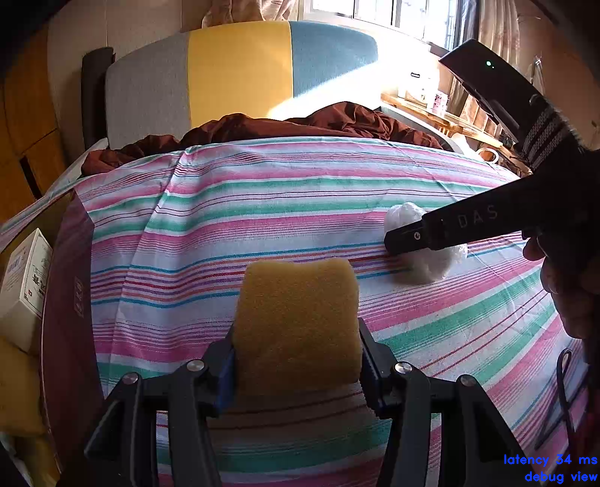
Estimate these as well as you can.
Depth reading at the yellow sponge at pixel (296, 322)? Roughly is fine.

approx. 92 mm

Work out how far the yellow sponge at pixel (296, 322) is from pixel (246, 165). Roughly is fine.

approx. 226 mm

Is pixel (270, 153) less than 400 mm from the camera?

yes

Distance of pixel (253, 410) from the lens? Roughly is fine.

approx. 93 mm

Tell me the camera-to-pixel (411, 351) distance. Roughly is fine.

approx. 117 mm

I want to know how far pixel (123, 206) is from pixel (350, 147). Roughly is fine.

approx. 324 mm

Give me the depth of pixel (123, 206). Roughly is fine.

approx. 202 mm

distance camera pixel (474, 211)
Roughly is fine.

approx. 74 mm

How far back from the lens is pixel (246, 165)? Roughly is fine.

approx. 256 mm

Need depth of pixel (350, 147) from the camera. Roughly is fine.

approx. 318 mm

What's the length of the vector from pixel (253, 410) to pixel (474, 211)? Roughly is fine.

approx. 134 mm

